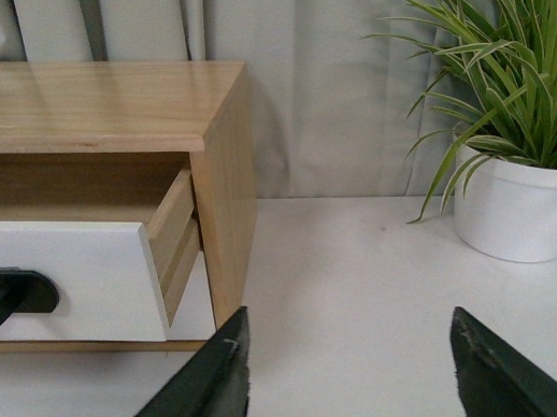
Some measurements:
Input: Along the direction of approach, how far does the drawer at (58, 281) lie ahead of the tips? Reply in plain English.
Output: About 9.9 cm.
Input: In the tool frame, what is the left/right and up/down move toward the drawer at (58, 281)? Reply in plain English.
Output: You'd move 13.7 cm left and 6.8 cm down.
